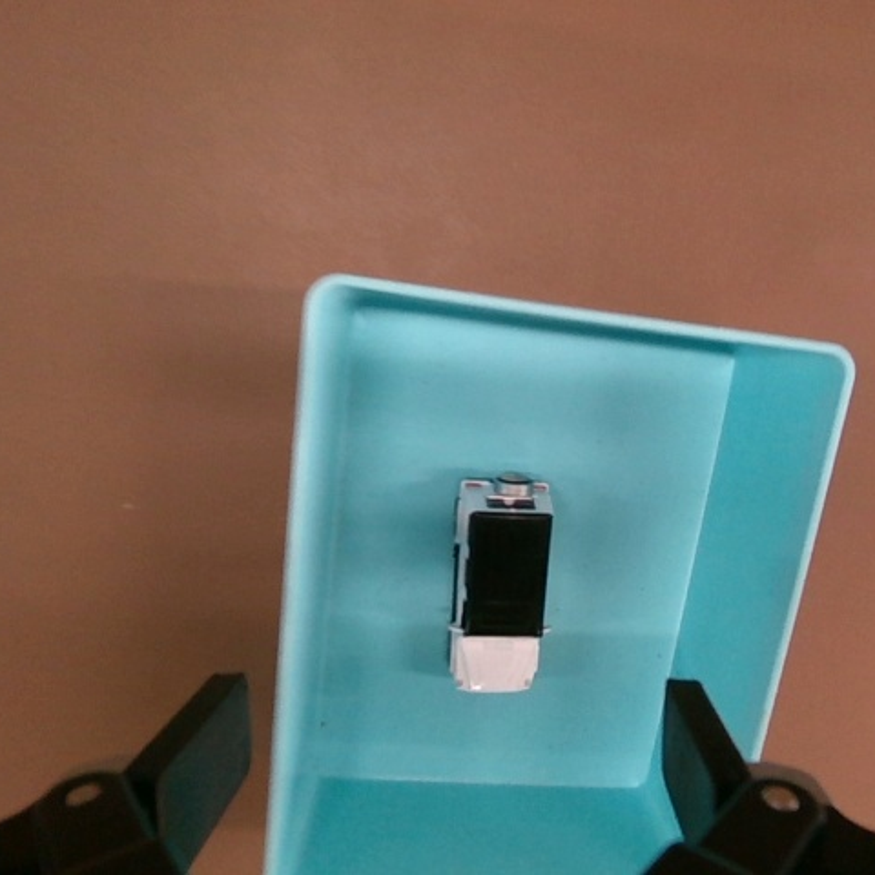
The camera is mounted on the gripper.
I need to point straight at the turquoise bin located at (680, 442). How much left/right, how much up/down (inches)? A rough figure will do. right 5, up 1
how much further forward from the jaw tips to the turquoise bin
[inches] A rough figure will do. Just the number. 10
